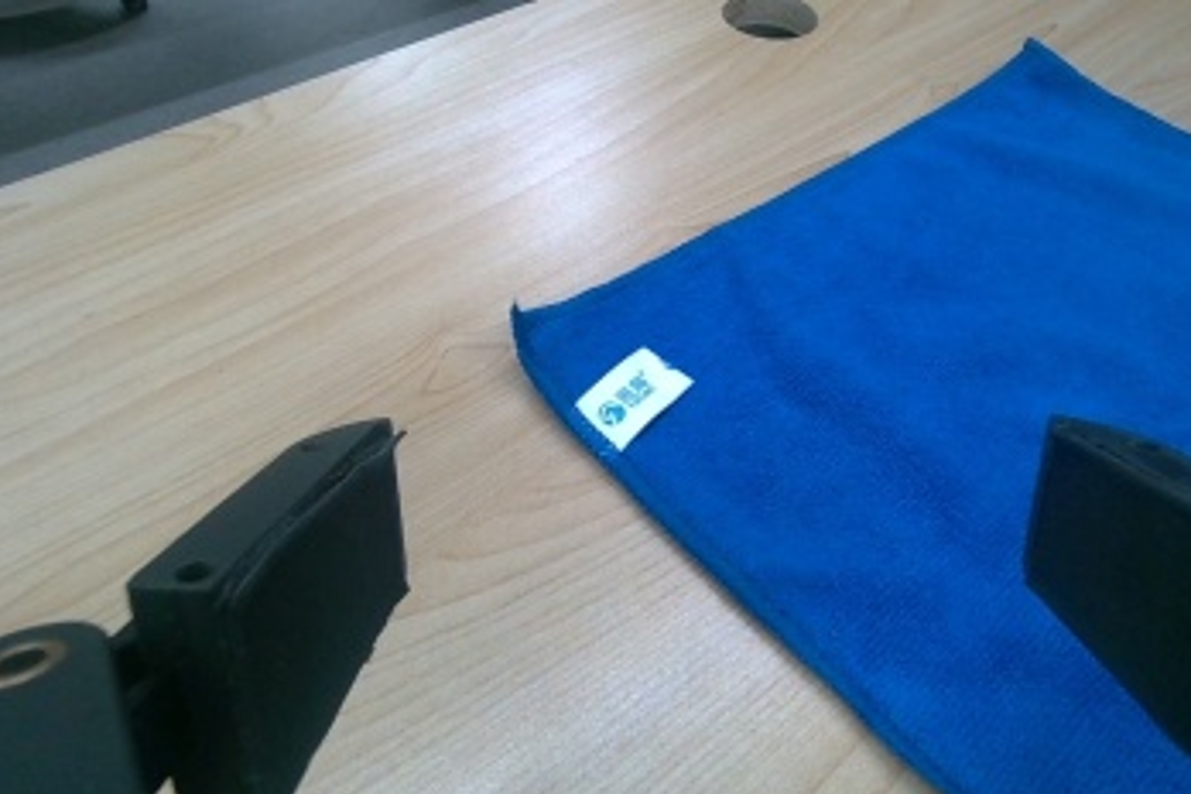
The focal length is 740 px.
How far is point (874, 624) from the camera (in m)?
0.187
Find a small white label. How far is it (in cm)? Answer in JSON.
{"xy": [634, 391], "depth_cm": 22.7}
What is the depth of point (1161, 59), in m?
0.365
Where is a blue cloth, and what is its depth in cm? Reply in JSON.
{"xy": [1042, 261], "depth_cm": 27.0}
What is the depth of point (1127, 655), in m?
0.079
